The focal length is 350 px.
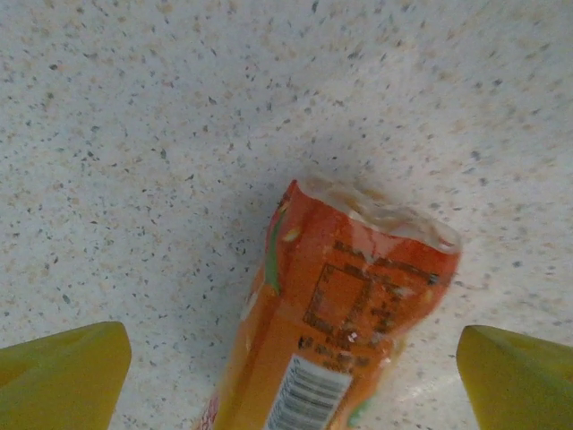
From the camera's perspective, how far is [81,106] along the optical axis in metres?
0.163

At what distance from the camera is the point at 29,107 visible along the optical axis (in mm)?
166

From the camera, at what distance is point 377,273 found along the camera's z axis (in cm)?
9.5

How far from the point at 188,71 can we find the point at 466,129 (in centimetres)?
12.2

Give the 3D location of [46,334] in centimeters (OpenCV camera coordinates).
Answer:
(-13.1, 6.6, 18.8)

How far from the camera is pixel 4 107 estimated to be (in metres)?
0.168

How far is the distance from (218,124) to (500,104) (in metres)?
0.120

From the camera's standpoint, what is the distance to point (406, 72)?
0.144 m

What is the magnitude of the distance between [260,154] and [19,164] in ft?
0.402

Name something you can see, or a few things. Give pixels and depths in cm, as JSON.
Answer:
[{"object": "orange-labelled bottle", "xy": [349, 313], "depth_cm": 9.8}]

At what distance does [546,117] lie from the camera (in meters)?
0.140

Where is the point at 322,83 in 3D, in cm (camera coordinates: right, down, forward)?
(1.5, -5.6, 14.8)

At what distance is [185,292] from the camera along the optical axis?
0.570 feet

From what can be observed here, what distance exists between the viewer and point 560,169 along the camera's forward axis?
14.3cm

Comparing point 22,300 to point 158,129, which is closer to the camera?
point 158,129

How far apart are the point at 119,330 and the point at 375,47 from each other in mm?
139

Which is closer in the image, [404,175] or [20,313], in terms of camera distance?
[404,175]

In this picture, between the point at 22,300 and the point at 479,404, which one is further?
the point at 22,300
